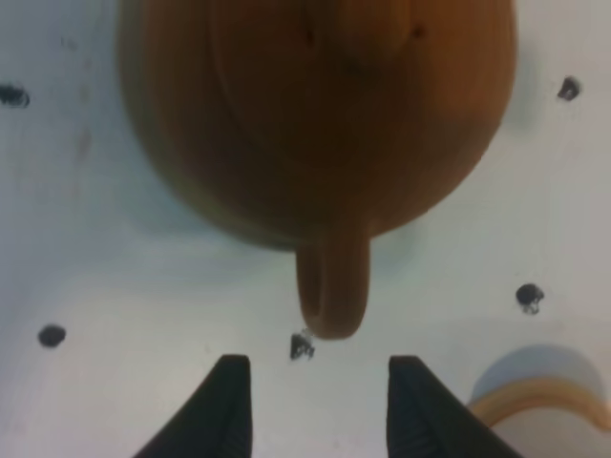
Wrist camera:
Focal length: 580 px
[request] Say whether point 506,131 is located less than 20 inches from the camera that shot this.
[reply] yes
[request] Could you estimate how far the point at pixel 333,287 is from the camera (inches)?
[reply] 5.1
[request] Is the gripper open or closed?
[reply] The gripper is open.
[request] How much distance separates the camera from point 116,74 (inches)?
[reply] 6.5
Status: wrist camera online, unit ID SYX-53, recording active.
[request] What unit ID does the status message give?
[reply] The unit ID is SYX-53.
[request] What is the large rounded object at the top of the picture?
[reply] A teapot-like pot with a short spout
[request] Estimate the camera's range to the brown teapot at pixel 315,114. (Unit: inches)
[reply] 4.5
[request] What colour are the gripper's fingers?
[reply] Black
